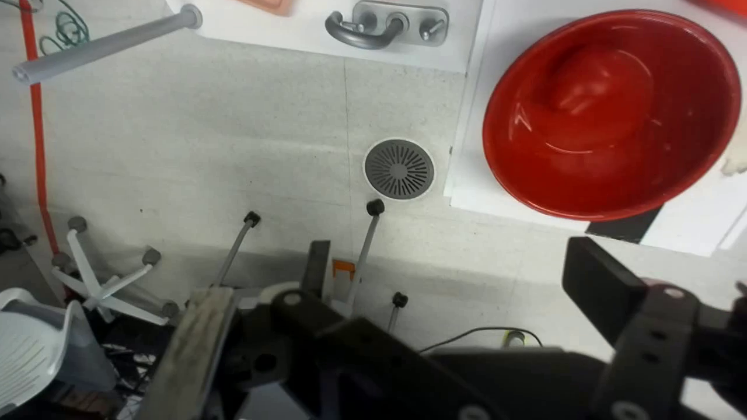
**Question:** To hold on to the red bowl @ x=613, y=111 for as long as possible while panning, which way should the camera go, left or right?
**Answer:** right

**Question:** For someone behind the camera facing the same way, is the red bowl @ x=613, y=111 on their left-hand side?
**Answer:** no

